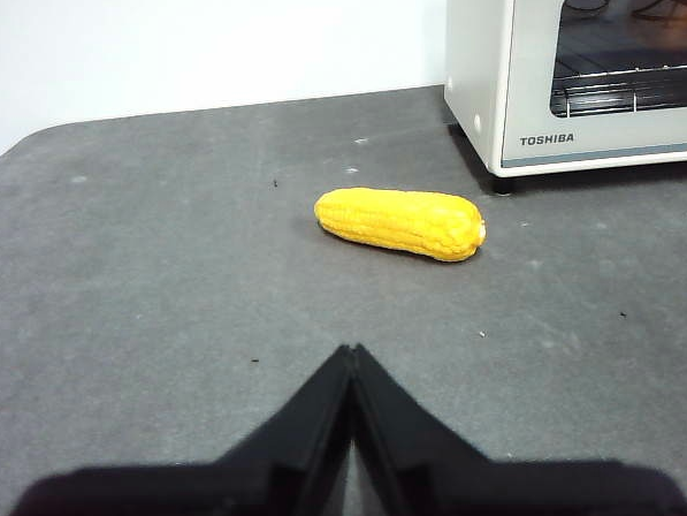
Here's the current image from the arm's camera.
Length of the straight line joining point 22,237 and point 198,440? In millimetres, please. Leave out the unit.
299
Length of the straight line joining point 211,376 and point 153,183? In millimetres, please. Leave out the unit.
295
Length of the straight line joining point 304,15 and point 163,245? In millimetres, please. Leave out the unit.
408
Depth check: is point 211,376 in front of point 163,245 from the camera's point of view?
yes
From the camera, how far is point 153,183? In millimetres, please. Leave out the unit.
526
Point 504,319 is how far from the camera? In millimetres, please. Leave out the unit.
310
